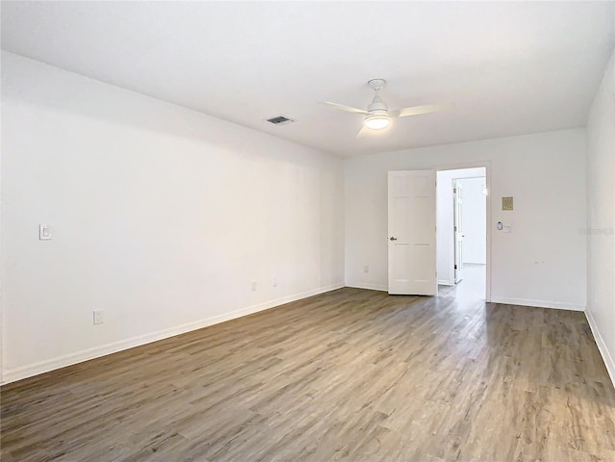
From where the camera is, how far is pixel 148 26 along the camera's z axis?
240cm

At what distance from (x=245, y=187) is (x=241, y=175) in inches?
6.4

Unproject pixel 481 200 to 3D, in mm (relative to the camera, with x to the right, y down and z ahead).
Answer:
(5196, -902, 10664)

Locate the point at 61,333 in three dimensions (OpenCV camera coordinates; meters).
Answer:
(-2.09, 0.87, 3.05)

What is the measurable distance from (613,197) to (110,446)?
12.6 ft

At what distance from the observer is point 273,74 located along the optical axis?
3.13 m

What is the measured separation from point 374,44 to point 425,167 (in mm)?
3824

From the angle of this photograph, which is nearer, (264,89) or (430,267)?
(264,89)

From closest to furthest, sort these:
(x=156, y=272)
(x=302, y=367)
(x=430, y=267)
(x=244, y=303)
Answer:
1. (x=302, y=367)
2. (x=156, y=272)
3. (x=244, y=303)
4. (x=430, y=267)

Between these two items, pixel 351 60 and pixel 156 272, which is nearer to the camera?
pixel 351 60

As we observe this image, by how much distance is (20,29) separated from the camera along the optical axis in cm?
245

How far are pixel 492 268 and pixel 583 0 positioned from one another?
4.13 meters

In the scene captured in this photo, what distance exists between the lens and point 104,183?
3342 mm

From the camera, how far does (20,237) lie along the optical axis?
111 inches

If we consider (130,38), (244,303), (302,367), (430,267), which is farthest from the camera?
(430,267)

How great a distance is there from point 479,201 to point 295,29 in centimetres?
983

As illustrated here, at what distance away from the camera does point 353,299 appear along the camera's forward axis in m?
5.80

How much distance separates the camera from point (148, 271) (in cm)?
370

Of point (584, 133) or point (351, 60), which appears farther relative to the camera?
point (584, 133)

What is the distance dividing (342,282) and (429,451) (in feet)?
16.5

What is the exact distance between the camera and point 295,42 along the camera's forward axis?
8.52ft

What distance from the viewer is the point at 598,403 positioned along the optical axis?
2.42 meters

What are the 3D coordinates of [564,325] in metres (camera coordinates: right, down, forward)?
(3.07, 1.13, 4.27)
